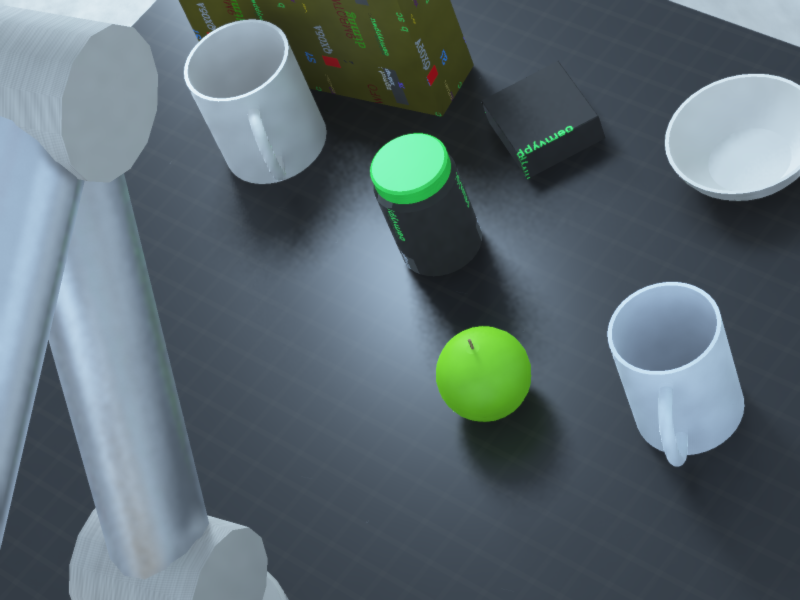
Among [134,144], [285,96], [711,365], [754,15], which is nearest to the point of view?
[134,144]

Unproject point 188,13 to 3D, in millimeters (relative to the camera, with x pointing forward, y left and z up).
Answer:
(1993, 184, 250)

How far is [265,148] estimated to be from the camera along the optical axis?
6.106 feet

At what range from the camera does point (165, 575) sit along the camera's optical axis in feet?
5.021

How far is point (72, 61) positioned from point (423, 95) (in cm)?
66.1

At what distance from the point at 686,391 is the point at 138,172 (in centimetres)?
60.8

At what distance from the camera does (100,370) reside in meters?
1.433

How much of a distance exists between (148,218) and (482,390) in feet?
1.358

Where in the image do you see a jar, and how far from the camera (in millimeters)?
(425, 205), 1757 millimeters

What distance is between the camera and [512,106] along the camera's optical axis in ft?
6.164

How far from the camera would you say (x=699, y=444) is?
1.649m

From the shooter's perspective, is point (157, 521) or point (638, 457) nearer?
point (157, 521)

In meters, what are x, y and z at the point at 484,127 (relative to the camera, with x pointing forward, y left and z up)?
(1.913, -0.071, 0.144)

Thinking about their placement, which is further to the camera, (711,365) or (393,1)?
(393,1)

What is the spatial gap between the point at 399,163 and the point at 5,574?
0.439 metres

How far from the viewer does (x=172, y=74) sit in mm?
2059

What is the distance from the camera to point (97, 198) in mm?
1366

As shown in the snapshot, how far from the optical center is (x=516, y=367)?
168.7 centimetres
